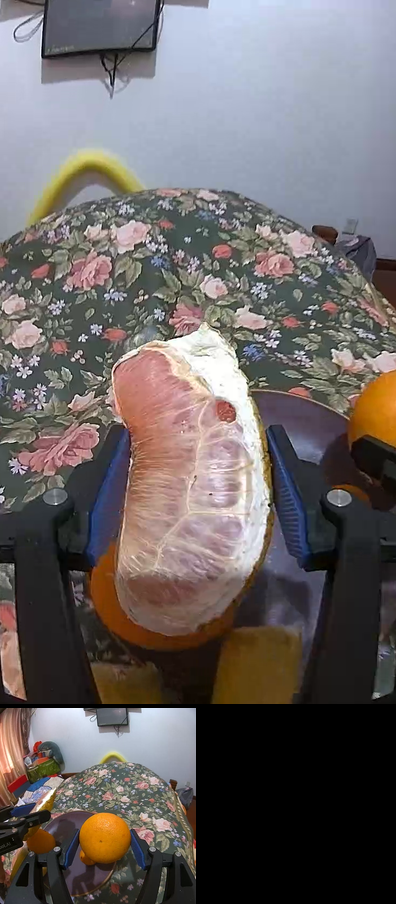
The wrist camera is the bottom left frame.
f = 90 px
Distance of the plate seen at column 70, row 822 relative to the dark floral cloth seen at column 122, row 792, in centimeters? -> 24.7 centimeters
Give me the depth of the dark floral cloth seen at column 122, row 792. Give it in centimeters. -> 37.6 centimeters
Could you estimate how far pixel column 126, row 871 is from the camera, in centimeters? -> 12.7 centimeters
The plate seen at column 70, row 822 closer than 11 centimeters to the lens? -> no
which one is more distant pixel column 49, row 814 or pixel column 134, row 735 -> pixel column 134, row 735
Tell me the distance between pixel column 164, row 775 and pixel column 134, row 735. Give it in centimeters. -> 70.8 centimeters
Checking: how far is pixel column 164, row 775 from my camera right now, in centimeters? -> 105.2 centimeters
